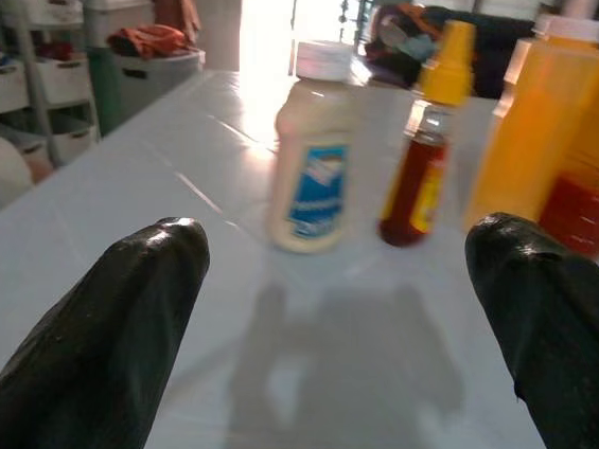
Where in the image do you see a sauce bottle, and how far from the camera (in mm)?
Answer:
column 424, row 138, 291 millimeters
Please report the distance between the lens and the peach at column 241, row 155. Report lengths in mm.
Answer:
not in view
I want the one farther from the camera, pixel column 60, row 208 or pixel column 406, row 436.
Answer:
pixel column 60, row 208
